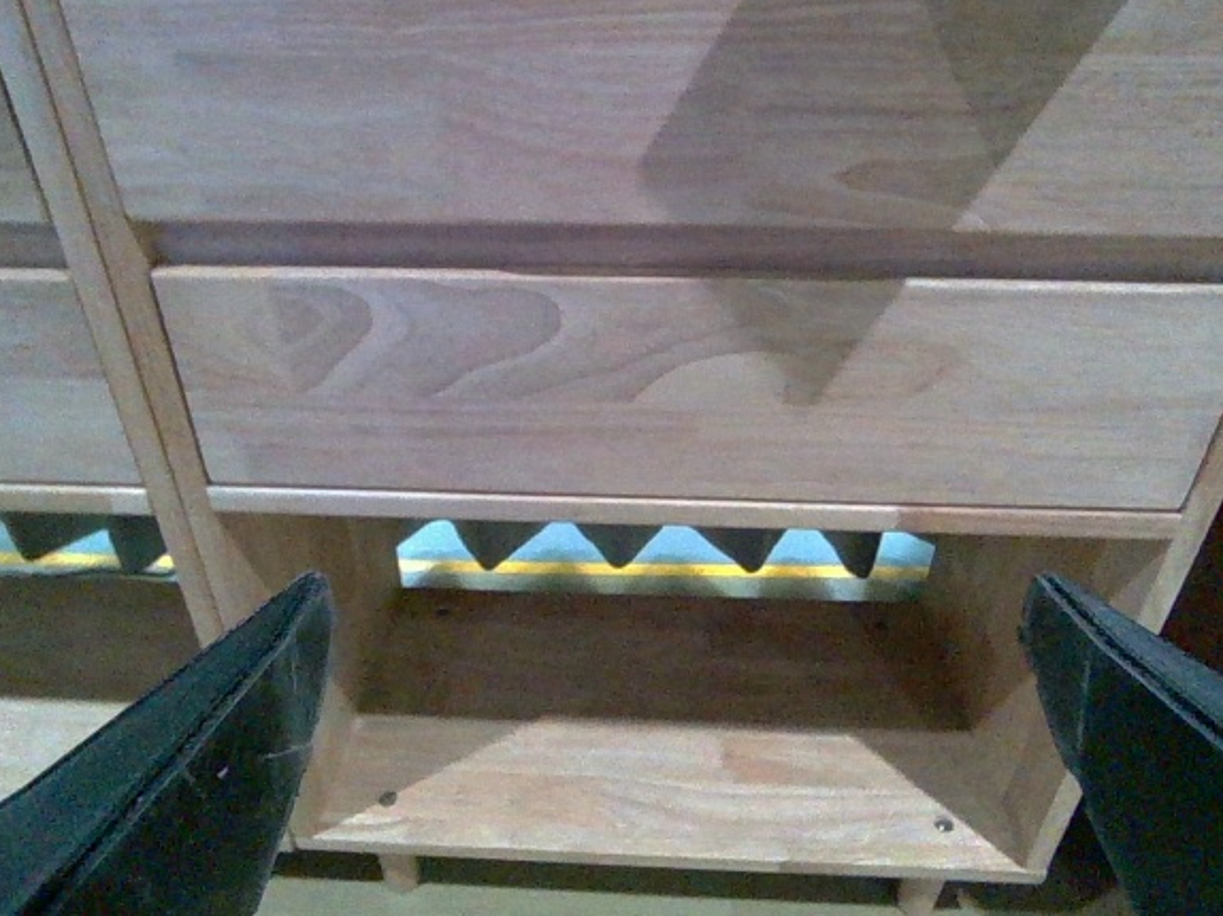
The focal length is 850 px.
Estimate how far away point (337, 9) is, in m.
0.351
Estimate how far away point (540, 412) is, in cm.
45.1
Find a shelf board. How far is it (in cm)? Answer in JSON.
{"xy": [572, 729], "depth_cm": 78.2}
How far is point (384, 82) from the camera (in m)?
0.362
